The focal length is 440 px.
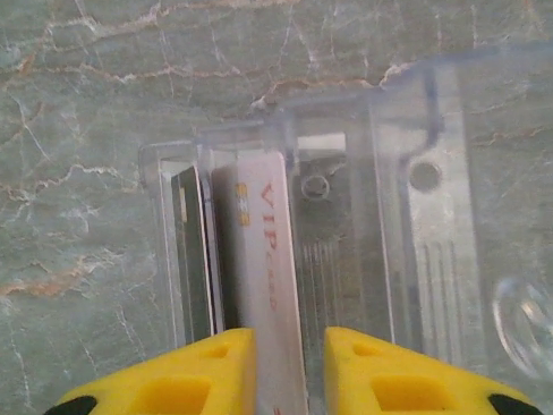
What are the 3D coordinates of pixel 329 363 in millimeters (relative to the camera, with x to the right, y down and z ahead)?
(10, 29, 85)

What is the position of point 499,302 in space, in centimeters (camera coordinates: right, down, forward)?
(8.4, 3.5, 16.5)

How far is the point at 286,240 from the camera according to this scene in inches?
3.89

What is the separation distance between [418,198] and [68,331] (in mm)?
146

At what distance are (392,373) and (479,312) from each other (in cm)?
11.1

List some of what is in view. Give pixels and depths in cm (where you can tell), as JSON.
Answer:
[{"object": "clear ridged tray", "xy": [487, 197]}, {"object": "grey-white credit card", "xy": [262, 242]}, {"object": "dark card", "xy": [189, 242], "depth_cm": 17.3}]

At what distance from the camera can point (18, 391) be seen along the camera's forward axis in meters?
0.181

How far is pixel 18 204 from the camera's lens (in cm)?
17.7

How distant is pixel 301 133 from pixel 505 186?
3.12 inches

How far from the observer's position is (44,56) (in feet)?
0.569

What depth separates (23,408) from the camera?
0.596 ft

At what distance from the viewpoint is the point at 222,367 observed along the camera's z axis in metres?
0.075

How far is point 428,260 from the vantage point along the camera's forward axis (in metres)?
0.167

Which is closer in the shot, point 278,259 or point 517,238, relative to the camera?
point 278,259

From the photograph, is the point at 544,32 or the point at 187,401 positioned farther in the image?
the point at 544,32

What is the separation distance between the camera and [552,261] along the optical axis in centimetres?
16.3

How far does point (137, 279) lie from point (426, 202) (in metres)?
0.115

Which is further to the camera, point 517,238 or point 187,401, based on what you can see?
point 517,238
